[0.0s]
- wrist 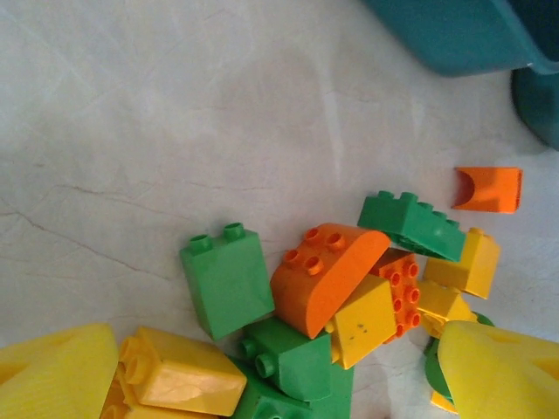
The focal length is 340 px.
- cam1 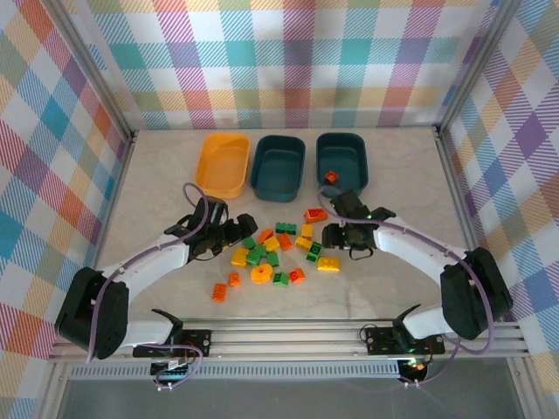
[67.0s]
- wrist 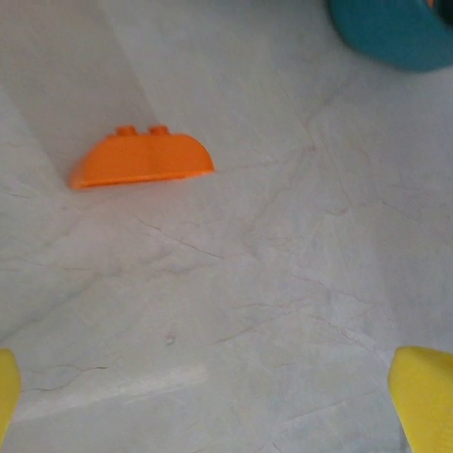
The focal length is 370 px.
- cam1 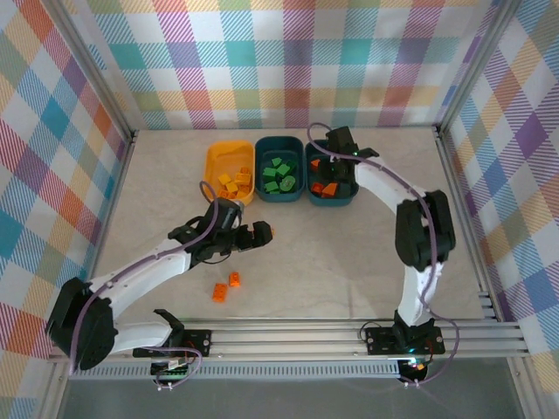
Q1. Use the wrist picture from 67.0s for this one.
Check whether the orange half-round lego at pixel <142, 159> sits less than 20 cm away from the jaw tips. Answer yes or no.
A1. yes

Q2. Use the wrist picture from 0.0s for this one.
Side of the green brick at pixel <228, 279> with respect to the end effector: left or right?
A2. left

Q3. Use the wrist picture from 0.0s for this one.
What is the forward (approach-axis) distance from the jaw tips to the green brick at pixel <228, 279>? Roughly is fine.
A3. about 5 cm

